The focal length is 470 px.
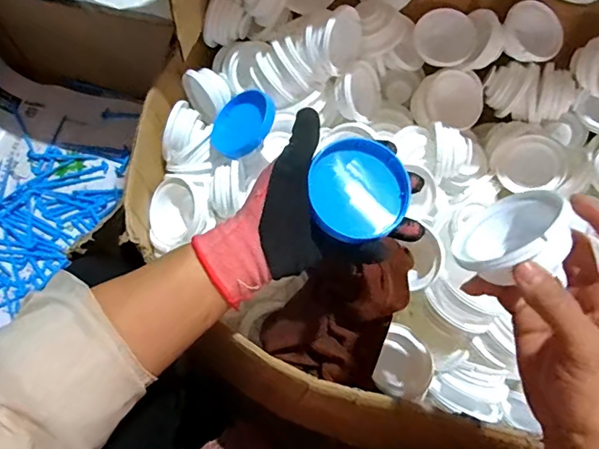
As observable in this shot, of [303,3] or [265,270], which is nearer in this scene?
[265,270]

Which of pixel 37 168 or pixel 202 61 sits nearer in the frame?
pixel 202 61

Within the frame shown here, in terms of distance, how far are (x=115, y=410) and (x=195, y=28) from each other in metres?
0.39

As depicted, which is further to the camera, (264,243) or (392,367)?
(392,367)

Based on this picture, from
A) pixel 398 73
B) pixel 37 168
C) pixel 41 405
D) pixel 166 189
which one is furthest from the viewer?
pixel 37 168

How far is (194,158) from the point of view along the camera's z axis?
0.53 m

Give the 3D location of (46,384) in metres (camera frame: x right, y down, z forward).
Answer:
(-0.165, 0.104, 0.303)

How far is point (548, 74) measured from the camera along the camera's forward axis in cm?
56.7

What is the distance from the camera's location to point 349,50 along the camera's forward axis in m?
0.54

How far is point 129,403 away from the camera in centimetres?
33.4

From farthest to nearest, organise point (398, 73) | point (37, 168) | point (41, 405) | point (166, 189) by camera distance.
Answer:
1. point (37, 168)
2. point (398, 73)
3. point (166, 189)
4. point (41, 405)

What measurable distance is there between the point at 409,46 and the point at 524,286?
1.317 ft

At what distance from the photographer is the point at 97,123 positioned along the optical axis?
0.89m

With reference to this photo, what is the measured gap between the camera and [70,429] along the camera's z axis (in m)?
0.31

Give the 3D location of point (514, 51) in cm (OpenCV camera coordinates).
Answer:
(25.1, -20.4, 55.4)

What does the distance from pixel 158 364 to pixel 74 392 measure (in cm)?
5.8

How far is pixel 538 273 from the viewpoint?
0.925ft

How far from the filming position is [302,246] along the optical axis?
353 mm

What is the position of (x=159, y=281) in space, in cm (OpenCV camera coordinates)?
(-10.2, 4.1, 33.7)

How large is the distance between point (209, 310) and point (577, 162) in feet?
1.54

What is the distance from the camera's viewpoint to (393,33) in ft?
1.79

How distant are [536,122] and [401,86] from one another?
0.17 metres

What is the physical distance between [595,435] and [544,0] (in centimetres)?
51.8
